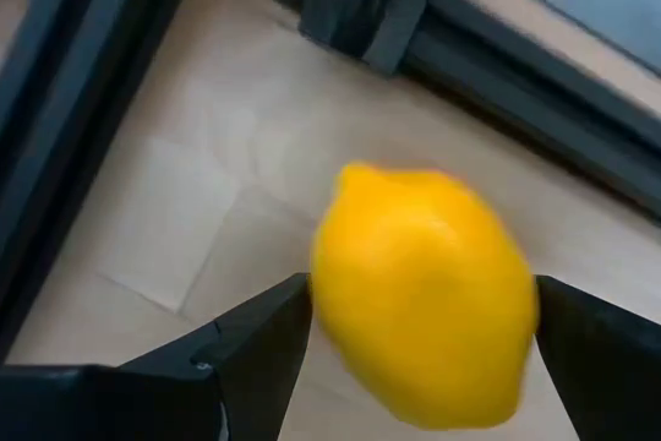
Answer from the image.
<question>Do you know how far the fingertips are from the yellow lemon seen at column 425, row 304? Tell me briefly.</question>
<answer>2.2 centimeters from the fingertips.</answer>
